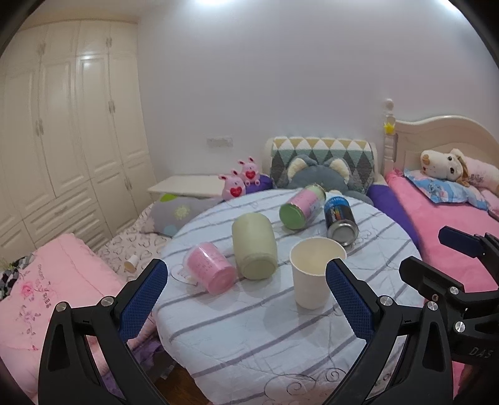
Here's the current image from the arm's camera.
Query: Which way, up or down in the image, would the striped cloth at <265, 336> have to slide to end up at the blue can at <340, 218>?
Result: up
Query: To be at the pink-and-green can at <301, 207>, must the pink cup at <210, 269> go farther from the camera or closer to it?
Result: farther
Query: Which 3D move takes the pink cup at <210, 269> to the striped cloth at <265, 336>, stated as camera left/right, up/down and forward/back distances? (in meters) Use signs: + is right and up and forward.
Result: (0.076, -0.075, -0.061)
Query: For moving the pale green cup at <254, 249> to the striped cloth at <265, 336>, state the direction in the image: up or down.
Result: down
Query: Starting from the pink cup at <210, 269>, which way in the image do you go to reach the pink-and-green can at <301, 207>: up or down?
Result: up
